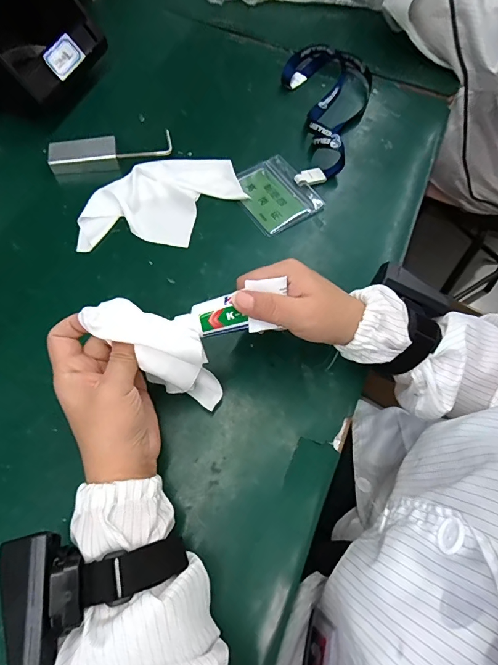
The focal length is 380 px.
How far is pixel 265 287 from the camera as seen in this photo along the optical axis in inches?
11.21

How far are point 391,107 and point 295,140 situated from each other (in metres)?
0.16

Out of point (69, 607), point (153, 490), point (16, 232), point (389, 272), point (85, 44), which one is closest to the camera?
point (69, 607)

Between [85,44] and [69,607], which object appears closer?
[69,607]

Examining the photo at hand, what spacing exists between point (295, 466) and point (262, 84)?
20.28 inches

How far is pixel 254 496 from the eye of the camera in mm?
309

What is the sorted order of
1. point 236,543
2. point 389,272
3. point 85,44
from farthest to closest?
point 85,44 > point 389,272 > point 236,543

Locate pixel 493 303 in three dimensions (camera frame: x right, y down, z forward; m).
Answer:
(0.855, -0.100, 1.328)

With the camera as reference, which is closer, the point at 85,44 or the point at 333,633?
the point at 333,633

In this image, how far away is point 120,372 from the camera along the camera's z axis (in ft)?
0.88

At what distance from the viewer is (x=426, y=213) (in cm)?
114.1

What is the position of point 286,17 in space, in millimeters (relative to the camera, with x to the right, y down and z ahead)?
(60, -507, 613)

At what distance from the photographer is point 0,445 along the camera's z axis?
1.041 ft

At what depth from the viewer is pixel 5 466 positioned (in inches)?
12.32

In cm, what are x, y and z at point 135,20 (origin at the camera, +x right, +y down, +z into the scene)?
(-17.8, -49.0, 59.7)

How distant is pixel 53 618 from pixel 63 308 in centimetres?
25.2

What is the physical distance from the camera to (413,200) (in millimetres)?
451

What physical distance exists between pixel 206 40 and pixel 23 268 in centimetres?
44.8

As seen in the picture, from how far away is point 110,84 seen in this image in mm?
538

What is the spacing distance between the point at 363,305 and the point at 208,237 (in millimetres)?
193

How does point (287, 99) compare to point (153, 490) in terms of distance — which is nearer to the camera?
point (153, 490)

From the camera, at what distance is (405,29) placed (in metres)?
0.55

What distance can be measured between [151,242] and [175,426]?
20.3cm
